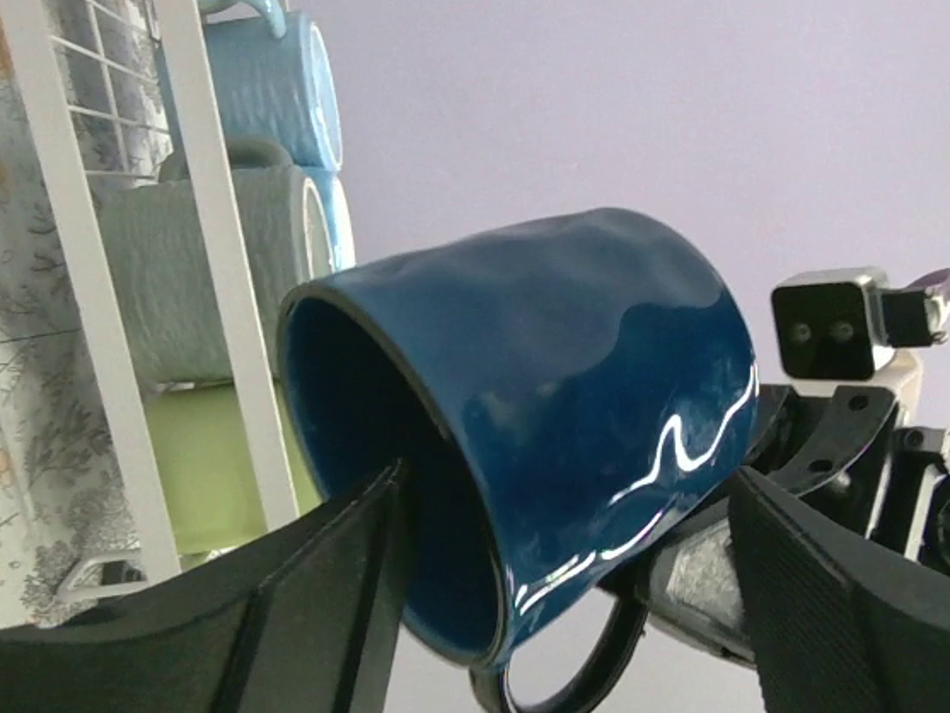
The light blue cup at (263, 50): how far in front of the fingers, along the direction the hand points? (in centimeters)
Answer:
32.9
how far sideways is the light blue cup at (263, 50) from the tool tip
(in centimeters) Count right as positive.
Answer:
-17.7
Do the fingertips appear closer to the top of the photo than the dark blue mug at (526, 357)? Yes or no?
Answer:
No.
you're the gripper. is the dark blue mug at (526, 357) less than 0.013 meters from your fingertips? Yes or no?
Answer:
No.
